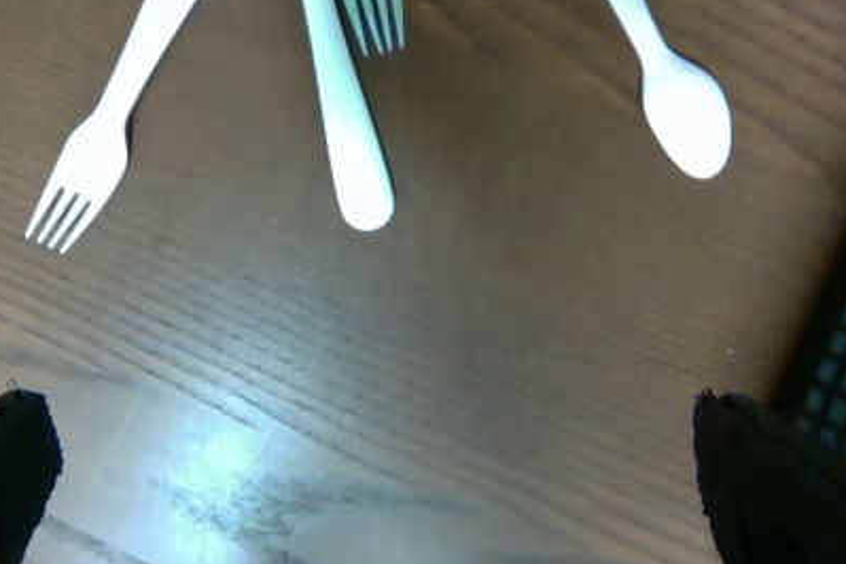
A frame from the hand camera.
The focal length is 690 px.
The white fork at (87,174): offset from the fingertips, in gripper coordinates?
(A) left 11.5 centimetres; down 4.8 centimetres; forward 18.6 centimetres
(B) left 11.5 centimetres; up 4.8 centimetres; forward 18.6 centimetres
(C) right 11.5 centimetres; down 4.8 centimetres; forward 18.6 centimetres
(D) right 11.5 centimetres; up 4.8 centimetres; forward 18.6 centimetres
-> A
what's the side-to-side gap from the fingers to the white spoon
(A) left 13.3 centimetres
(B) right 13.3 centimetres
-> B
